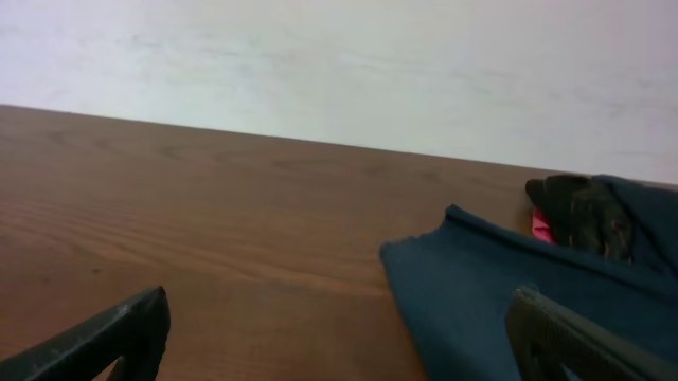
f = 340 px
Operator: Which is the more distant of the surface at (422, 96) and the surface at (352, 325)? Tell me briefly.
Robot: The surface at (422, 96) is deeper.
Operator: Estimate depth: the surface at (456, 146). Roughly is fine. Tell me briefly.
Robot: Around 59 cm.
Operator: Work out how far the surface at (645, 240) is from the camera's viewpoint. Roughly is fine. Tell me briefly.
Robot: Around 34 cm.
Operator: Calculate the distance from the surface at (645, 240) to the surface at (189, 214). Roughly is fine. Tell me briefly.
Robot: It's about 49 cm.
